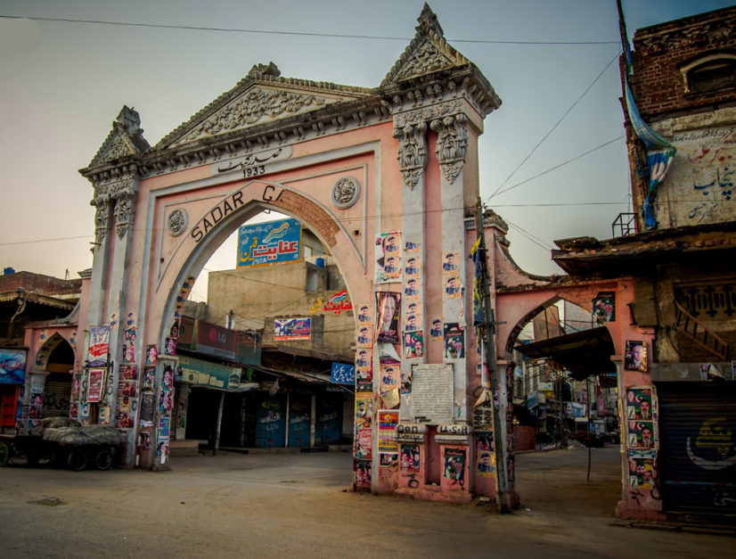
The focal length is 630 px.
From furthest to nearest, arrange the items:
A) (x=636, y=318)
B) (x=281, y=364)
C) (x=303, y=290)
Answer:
1. (x=303, y=290)
2. (x=281, y=364)
3. (x=636, y=318)

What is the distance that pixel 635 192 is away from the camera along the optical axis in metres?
11.8

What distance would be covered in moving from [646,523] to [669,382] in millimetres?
2080

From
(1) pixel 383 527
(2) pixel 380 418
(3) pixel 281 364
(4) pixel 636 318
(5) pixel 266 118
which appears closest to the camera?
(1) pixel 383 527

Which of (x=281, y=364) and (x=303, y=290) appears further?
(x=303, y=290)

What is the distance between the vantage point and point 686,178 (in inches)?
436

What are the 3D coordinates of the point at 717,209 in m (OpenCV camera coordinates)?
(6.00, -1.19, 10.72)

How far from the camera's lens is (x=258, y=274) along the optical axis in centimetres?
3469

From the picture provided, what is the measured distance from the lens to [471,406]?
10.9 meters

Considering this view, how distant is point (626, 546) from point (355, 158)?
8983mm

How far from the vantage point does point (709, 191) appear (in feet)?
35.6

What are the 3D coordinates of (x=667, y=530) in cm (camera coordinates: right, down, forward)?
(410, 343, 855)

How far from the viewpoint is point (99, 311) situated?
16203mm

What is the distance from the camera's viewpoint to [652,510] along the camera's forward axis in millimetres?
9203

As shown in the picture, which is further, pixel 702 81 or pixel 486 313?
pixel 702 81

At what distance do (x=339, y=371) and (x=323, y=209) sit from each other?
12.8 meters

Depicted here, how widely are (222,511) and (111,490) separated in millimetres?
2779

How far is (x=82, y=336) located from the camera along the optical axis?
1653 centimetres

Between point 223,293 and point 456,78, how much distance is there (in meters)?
26.2

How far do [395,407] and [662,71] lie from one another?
7.99 m

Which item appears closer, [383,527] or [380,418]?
[383,527]

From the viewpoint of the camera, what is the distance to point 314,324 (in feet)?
103

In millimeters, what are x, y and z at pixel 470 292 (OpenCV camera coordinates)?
(1875, 243, 11391)
